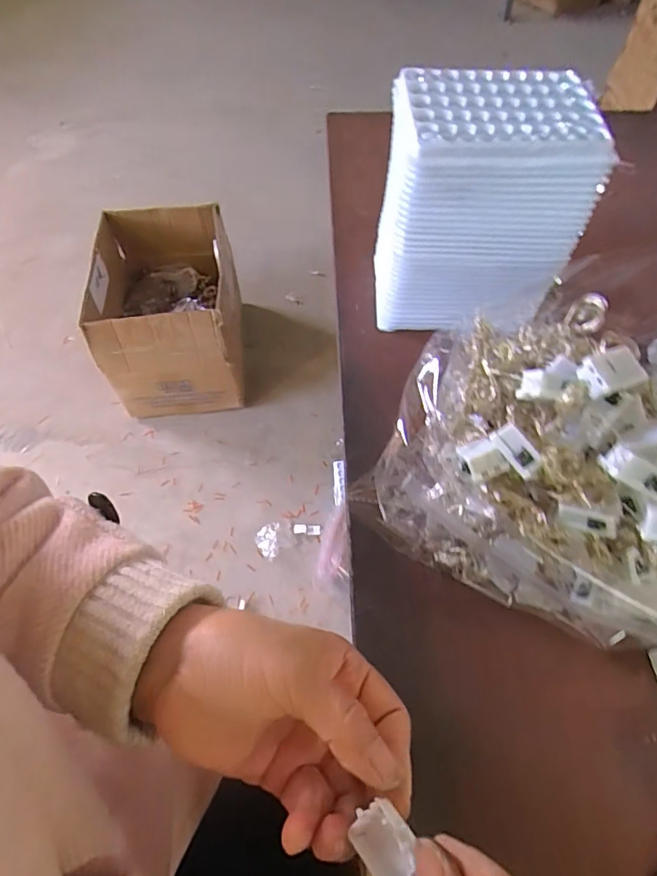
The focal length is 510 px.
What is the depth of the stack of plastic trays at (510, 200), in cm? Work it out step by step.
Edge pixels: (497, 69), (497, 320)
Actual span ~ 18.9 cm
Span in the image = 320 - 69 = 251 px
Depth = focal length * actual span / span in the image = 510 * 18.9 / 251 = 38.4 cm
